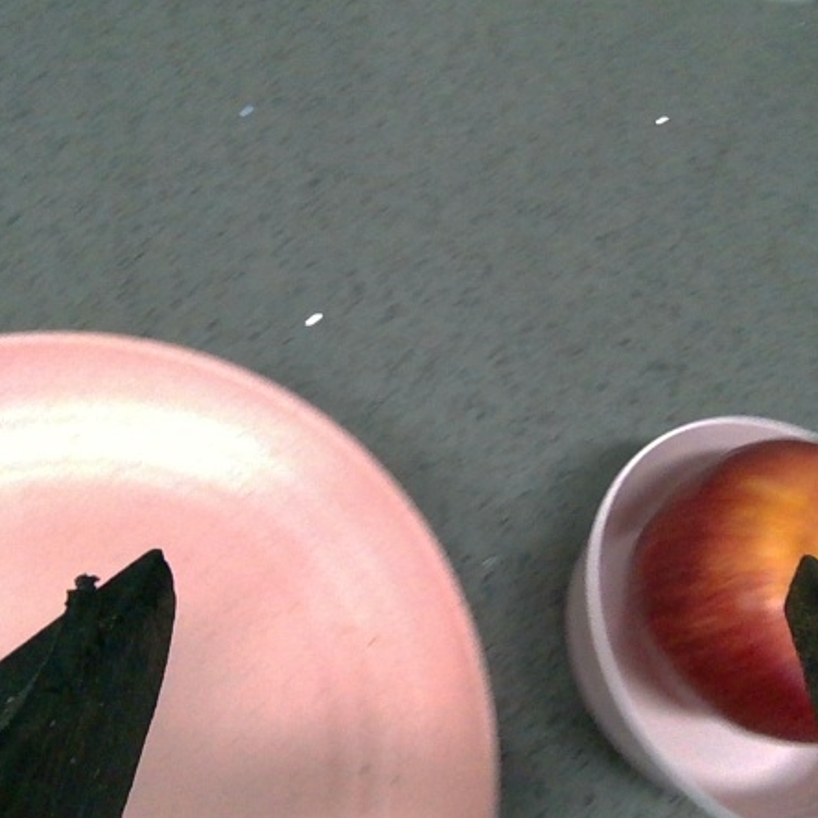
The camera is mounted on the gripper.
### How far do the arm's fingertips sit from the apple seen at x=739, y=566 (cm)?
10.6

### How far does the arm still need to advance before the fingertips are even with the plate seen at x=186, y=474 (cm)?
10.6

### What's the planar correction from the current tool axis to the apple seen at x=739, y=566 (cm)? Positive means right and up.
7.1, -4.8

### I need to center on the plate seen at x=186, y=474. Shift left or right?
left

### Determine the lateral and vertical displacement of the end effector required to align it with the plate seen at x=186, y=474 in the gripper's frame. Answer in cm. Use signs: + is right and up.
-7.5, -4.9

